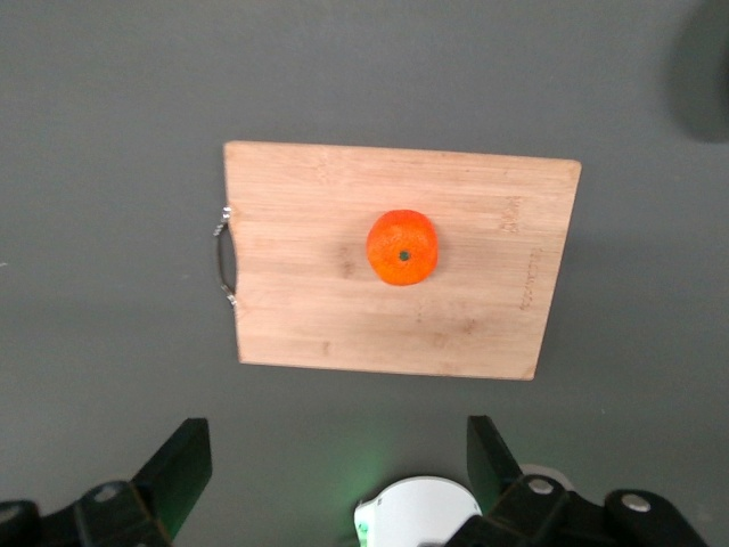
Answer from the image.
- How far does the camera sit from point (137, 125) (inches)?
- 16.3 inches
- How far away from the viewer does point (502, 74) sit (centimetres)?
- 39.0 centimetres
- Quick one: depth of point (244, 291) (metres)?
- 0.464 metres
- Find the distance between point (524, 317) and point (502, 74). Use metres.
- 0.238 metres
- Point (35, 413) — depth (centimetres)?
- 54.2 centimetres
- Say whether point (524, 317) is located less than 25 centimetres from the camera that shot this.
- No
